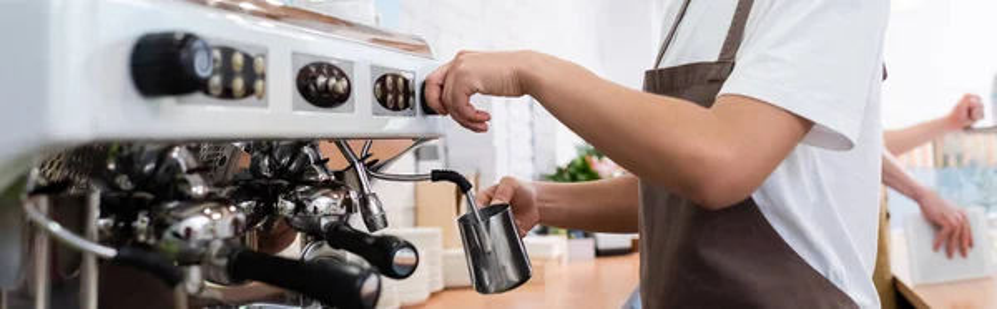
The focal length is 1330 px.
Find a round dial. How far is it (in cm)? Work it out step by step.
Pixel: (170, 63)
Endpoints: (132, 67), (213, 58)
Apparent size = √((213 - 132)² + (67 - 58)²) = 81 px
Physical size ≈ 7.0 cm
Distance from the camera = focal length · physical size / apparent size = 1330 · 7.0 / 81 = 114.9 cm
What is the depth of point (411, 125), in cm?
147.1
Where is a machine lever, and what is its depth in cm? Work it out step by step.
Pixel: (376, 250)
Endpoints: (324, 230), (417, 264)
Apparent size = √((417 - 324)² + (264 - 230)²) = 99 px
Physical size ≈ 9.7 cm
Distance from the camera = focal length · physical size / apparent size = 1330 · 9.7 / 99 = 130.3 cm
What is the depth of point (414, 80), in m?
1.480
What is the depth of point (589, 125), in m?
1.470
